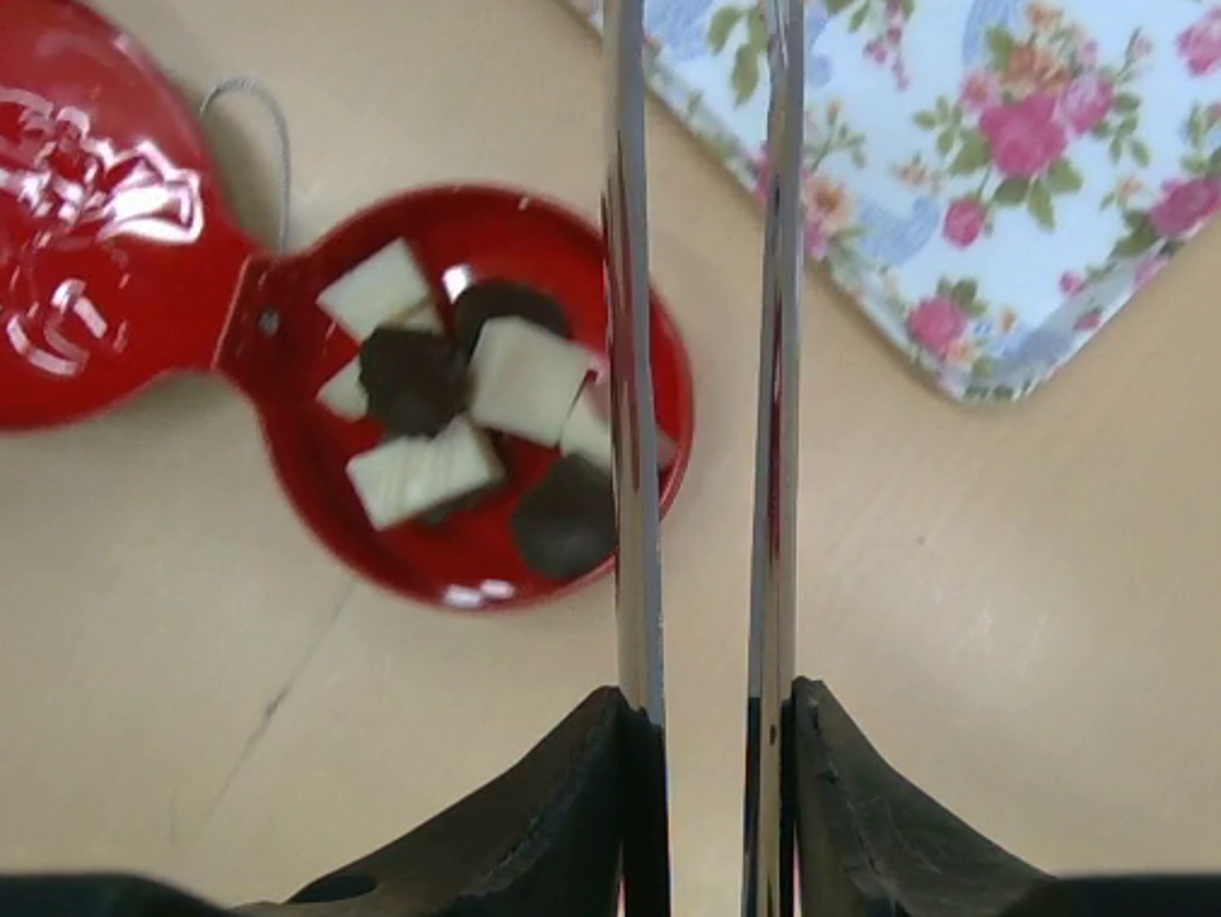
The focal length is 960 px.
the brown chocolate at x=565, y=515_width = 0.030 metres
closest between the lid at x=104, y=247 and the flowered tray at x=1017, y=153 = the lid
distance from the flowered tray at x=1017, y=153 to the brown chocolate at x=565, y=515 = 0.168 metres
